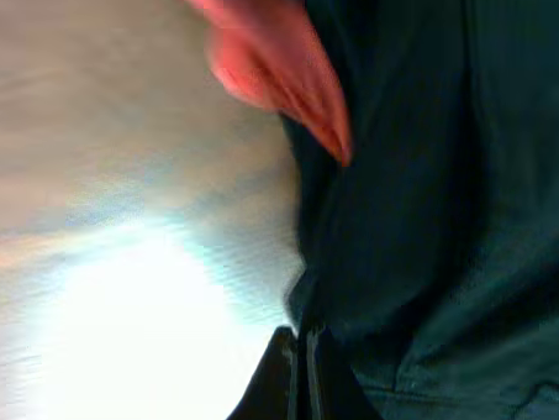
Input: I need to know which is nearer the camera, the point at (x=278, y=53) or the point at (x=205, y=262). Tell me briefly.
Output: Pretty sure it's the point at (x=278, y=53).
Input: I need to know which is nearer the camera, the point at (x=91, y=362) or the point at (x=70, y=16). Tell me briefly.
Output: Pretty sure it's the point at (x=70, y=16).
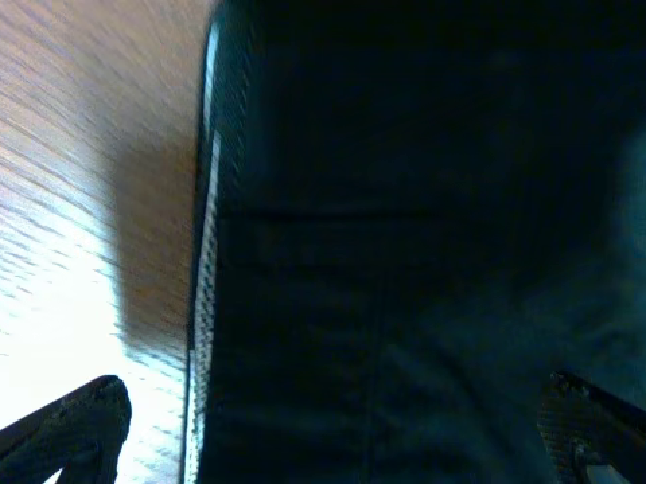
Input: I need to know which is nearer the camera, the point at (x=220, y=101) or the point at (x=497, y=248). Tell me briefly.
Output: Pretty sure it's the point at (x=220, y=101).
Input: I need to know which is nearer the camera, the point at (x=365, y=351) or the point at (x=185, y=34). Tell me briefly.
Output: Pretty sure it's the point at (x=185, y=34).
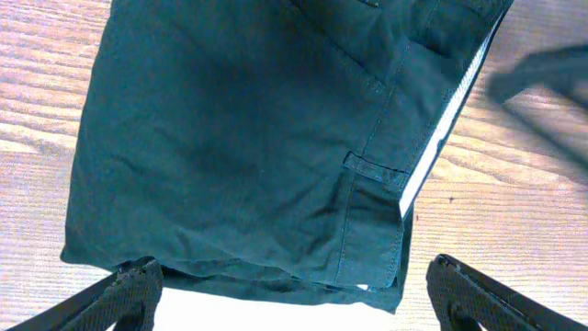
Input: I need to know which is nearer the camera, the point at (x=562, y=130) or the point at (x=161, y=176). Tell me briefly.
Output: Pretty sure it's the point at (x=161, y=176).
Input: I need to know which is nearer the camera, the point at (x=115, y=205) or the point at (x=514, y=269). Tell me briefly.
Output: Pretty sure it's the point at (x=115, y=205).
